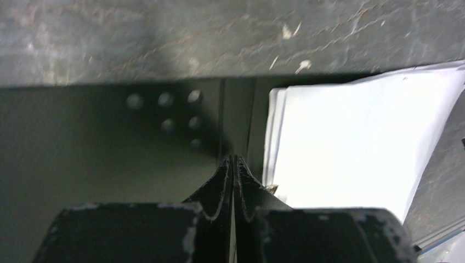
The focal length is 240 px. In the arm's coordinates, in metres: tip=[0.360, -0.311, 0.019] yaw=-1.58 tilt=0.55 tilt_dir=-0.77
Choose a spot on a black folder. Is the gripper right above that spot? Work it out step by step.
Black folder: pixel (99, 142)
Where the gripper would land: (227, 153)
Gap right in the image: about -0.070 m
Gap up in the image: about 0.025 m
Image right, in the arm's axes = (cos(yaw), sin(yaw)) = (cos(-1.58), sin(-1.58)) = (-0.009, -1.000)
Image up, in the arm's axes = (-sin(yaw), cos(yaw)) = (1.000, -0.009)
Move = gap right * image right + gap up * image up = -0.070 * (-0.009, -1.000) + 0.025 * (1.000, -0.009) = (0.026, 0.070) m
Target = tip + move = (0.360, -0.311) + (0.026, 0.070) = (0.386, -0.241) m
Distance to move = sqrt(0.026^2 + 0.070^2) = 0.075 m
Lined up (within 0.02 m)? 0.075 >= 0.02, so no
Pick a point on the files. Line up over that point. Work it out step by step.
Files: pixel (351, 137)
Where the gripper would land: (227, 153)
Gap right in the image: about 0.112 m
Gap up in the image: about -0.012 m (as if seen from straight overhead; perspective puts the point's pixel above the landing spot)
Image right, in the arm's axes = (cos(yaw), sin(yaw)) = (cos(-1.58), sin(-1.58)) = (-0.009, -1.000)
Image up, in the arm's axes = (-sin(yaw), cos(yaw)) = (1.000, -0.009)
Move = gap right * image right + gap up * image up = 0.112 * (-0.009, -1.000) + (-0.012) * (1.000, -0.009) = (-0.013, -0.112) m
Target = tip + move = (0.360, -0.311) + (-0.013, -0.112) = (0.347, -0.423) m
Distance to move = sqrt((-0.013)^2 + (-0.112)^2) = 0.113 m
Lined up before moving (within 0.02 m)? 0.113 >= 0.02, so no
